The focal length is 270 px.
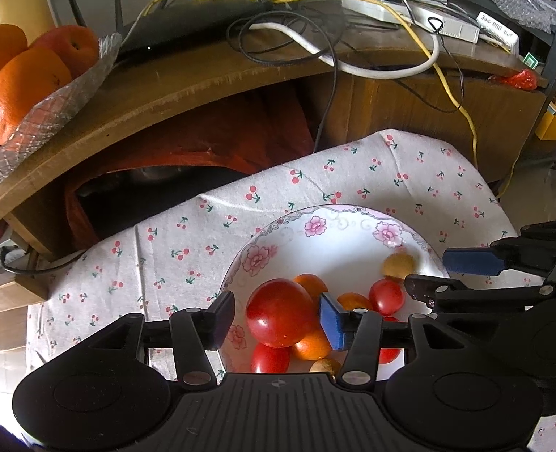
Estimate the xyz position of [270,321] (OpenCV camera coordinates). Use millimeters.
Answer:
(-4, 52, 140)

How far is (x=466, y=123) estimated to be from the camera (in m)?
0.282

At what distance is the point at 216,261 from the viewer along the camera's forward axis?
242 mm

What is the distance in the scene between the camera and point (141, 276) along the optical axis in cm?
23.8

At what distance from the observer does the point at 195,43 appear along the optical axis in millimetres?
233

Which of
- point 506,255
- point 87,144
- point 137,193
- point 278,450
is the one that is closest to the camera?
point 278,450

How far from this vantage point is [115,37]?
7.08 inches

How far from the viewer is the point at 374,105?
0.254m

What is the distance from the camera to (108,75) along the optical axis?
0.719ft

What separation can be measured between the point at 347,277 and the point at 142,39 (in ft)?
1.070

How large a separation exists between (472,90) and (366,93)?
0.163 m

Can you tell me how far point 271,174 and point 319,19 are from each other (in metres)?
0.196

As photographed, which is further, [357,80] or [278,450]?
[357,80]

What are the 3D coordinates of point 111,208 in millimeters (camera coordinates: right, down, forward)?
(-210, -24, 296)

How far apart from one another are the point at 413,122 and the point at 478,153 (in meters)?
0.180

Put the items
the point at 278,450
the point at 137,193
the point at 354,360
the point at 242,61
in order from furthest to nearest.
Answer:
the point at 137,193, the point at 242,61, the point at 354,360, the point at 278,450

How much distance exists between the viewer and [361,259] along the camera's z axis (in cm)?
22.2

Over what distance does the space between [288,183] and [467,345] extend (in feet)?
0.731

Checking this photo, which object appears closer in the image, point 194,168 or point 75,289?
point 75,289

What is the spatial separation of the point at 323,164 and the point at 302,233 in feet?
0.267

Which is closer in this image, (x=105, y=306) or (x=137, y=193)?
(x=105, y=306)

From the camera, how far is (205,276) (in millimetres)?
234

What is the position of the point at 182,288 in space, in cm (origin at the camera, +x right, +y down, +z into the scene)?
(-8.6, 5.6, 22.9)
